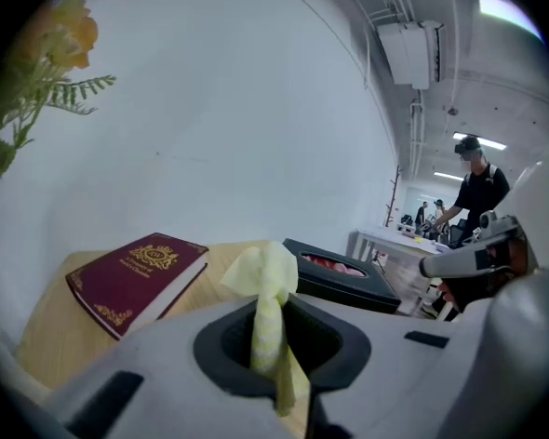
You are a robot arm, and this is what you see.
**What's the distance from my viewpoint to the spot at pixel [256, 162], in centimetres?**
The spot at pixel [256, 162] sits about 42.7 centimetres away.

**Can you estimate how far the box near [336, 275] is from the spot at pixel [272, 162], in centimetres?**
I get 40.9 centimetres.

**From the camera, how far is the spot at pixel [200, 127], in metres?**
Approximately 0.297 metres.

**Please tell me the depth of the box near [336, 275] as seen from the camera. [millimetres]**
About 181 millimetres from the camera.

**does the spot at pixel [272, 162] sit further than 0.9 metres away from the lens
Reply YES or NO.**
NO

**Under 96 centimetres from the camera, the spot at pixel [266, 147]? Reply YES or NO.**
YES

